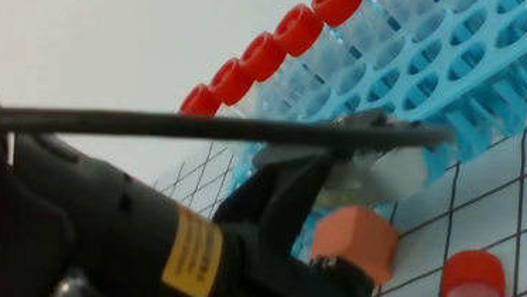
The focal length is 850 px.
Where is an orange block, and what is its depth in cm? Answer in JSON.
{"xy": [356, 235], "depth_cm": 45.0}
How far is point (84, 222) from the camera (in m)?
0.226
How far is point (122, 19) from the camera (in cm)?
73.9
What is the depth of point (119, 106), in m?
0.818
